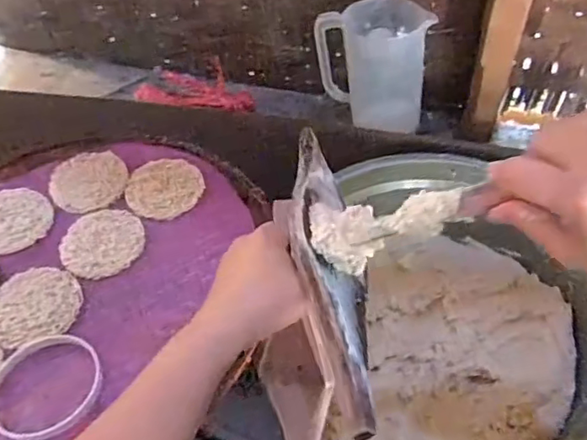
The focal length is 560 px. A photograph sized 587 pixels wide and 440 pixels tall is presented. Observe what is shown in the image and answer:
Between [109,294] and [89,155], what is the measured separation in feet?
0.610

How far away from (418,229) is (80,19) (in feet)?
2.553

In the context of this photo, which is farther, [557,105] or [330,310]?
[557,105]

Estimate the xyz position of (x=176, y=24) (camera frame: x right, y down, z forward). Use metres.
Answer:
(-0.174, -0.297, 0.884)

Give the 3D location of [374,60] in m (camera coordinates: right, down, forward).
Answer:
(0.110, -0.213, 0.743)

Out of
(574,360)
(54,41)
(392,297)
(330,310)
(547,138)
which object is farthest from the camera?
(54,41)

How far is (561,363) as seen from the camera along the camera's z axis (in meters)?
0.620

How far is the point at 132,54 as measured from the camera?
95.0cm

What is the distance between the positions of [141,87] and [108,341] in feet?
1.656

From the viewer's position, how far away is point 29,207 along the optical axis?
0.629 m

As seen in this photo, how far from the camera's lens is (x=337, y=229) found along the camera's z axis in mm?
371

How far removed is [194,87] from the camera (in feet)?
2.948

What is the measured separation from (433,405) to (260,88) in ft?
1.842

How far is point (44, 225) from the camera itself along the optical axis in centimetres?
61.7

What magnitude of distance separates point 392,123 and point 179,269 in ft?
1.263

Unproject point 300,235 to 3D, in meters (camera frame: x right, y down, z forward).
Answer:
(0.006, 0.010, 0.368)

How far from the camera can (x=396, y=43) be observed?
2.404ft

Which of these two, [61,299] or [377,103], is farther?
[377,103]

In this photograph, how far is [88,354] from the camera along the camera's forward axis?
51.8 cm

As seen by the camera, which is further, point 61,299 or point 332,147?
point 332,147

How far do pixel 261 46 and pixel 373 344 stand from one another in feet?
1.590

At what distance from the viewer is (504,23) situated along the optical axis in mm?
631

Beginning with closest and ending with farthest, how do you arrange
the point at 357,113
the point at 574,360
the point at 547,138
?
1. the point at 547,138
2. the point at 574,360
3. the point at 357,113
